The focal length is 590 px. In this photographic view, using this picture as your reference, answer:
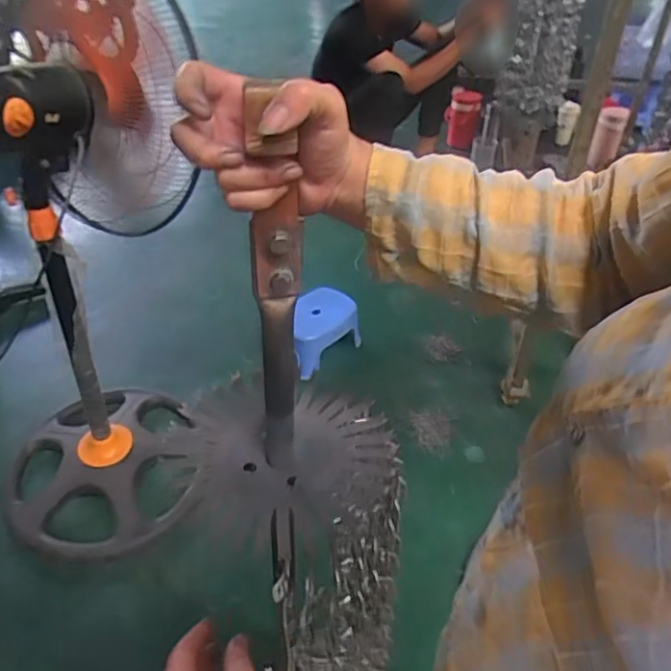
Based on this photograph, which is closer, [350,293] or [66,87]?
[66,87]

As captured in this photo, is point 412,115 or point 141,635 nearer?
point 141,635

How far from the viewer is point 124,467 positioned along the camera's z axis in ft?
4.450

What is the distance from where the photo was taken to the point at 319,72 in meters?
2.027

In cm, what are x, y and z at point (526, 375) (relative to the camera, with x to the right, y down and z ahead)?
(47.5, 9.8, 152.0)

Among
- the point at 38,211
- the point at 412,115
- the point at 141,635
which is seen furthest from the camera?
the point at 412,115

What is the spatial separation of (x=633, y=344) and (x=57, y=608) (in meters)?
1.243

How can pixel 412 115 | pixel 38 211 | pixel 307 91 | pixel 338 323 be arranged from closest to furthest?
pixel 307 91 → pixel 38 211 → pixel 338 323 → pixel 412 115

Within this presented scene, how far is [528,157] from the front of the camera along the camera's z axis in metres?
2.639

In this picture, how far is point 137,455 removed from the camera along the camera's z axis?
54.12 inches

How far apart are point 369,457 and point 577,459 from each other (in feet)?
0.986

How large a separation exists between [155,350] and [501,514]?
155.7cm

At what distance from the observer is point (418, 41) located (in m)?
2.214

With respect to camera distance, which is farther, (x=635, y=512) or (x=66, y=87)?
(x=66, y=87)

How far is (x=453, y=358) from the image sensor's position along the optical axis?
1.767 meters

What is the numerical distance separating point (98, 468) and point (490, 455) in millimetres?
930

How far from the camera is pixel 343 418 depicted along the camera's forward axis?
1.897ft

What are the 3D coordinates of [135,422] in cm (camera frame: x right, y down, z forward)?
(-49.1, 21.2, 144.0)

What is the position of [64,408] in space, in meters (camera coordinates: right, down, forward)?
(-0.697, 0.186, 1.503)

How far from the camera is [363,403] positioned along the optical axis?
0.592 m

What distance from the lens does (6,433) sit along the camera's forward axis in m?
1.440

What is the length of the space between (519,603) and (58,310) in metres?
1.039

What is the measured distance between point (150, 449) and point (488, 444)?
2.726 ft
